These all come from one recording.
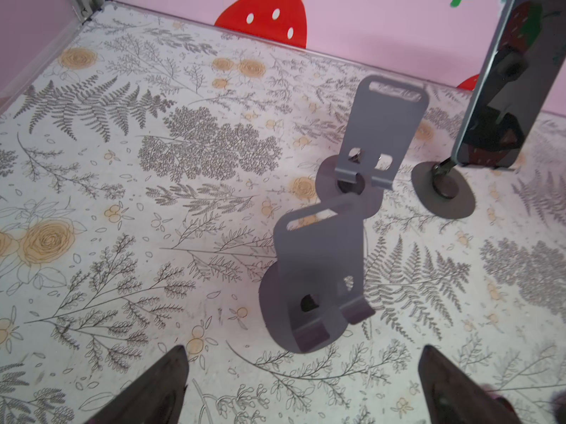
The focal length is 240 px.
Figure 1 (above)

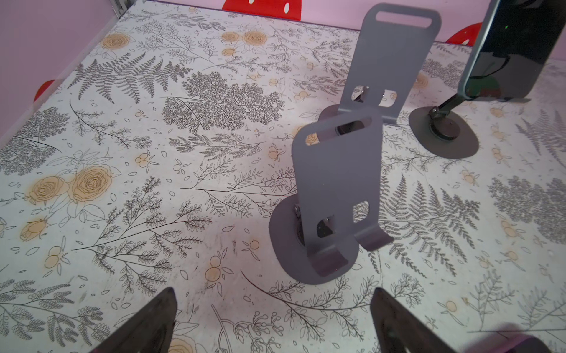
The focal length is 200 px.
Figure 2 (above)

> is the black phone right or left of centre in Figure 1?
Right
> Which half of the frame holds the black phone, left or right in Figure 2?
Right
